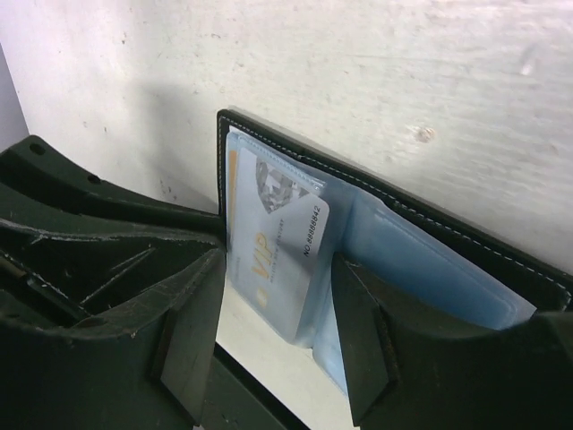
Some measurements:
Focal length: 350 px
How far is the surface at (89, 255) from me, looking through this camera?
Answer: About 0.176 m from the camera.
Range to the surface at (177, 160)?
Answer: That's 0.230 m.
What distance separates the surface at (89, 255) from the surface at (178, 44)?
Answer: About 0.120 m.
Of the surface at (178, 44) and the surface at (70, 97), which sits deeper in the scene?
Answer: Looks like the surface at (70, 97).
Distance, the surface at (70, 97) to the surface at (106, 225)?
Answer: 0.244 m
